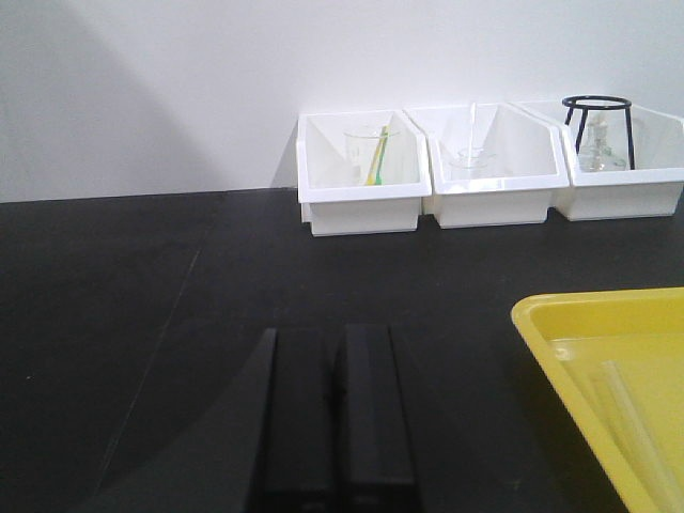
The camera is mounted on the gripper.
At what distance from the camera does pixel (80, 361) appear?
Approx. 43.5 cm
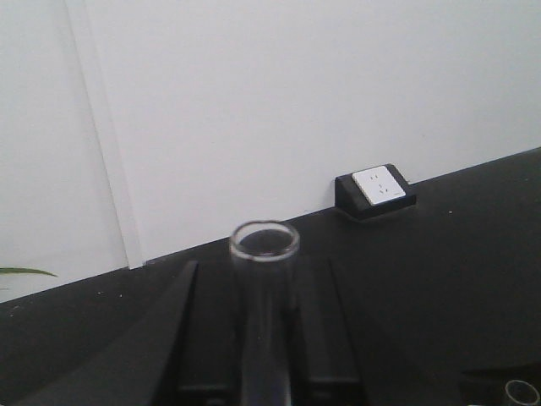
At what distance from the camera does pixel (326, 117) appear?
Approx. 83.4 cm
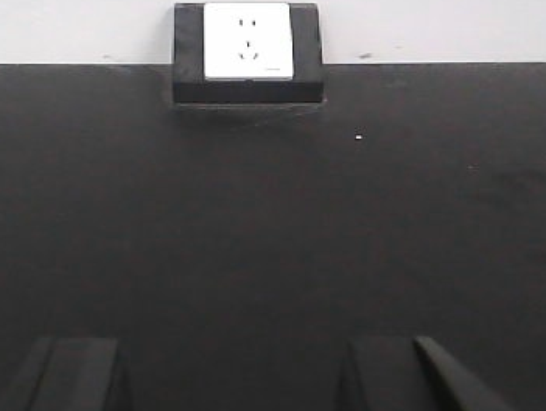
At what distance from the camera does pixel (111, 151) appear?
Approx. 66.3 cm
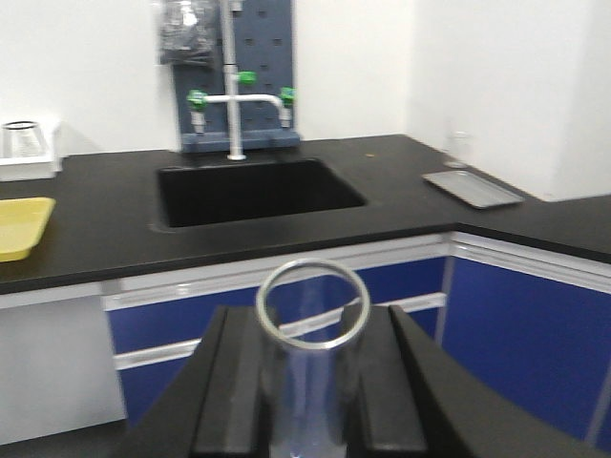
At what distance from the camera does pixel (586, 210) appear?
Approx. 116.2 cm
